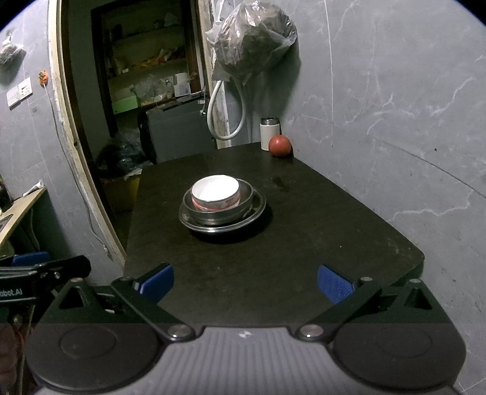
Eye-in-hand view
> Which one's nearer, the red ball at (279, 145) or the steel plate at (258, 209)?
the steel plate
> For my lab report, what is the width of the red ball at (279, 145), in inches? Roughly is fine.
I'd estimate 3 in.
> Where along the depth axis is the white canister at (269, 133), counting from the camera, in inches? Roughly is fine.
Close to 28 in.
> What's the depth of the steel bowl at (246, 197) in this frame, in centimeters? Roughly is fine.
39 cm from the camera.
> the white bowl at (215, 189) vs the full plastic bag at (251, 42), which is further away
The full plastic bag, it's more distant.
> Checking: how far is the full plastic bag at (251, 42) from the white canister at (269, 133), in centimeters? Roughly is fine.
It comes to 32 cm.
